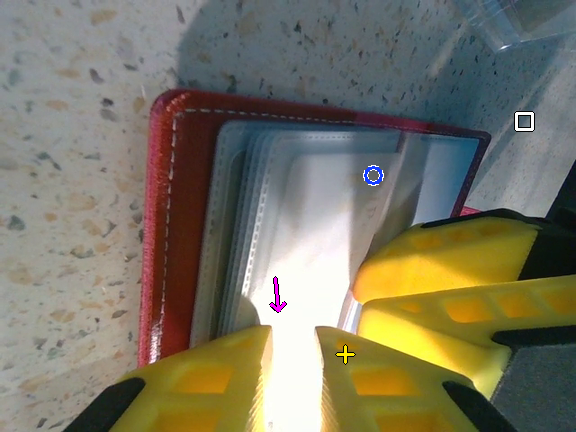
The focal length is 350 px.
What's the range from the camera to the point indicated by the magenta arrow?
Looks like 93 mm.
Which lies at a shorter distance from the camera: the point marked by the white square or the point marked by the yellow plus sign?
I'd say the point marked by the yellow plus sign.
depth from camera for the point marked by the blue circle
101 mm, roughly.
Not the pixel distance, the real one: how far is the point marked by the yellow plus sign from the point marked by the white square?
Best guess: 229 mm.
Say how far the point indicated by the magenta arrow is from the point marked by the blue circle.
It's about 46 mm.
